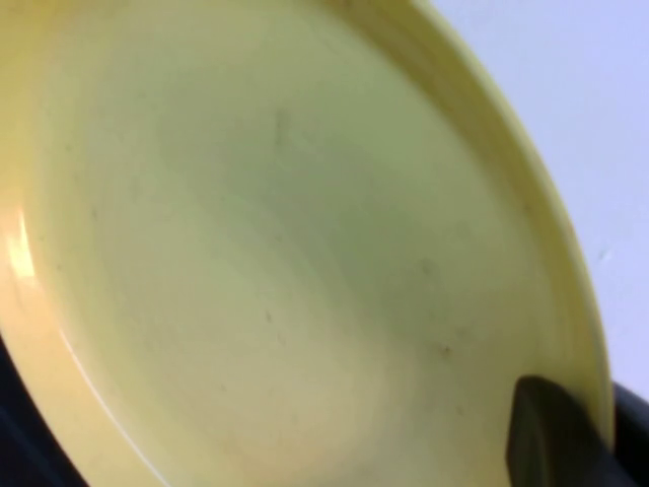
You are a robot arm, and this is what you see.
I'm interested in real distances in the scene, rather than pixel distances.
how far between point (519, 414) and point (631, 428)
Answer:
Approximately 0.020m.
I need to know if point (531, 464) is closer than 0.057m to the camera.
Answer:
No
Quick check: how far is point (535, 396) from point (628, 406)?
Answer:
It comes to 0.014m.
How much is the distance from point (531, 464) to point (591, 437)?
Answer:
approx 0.014m
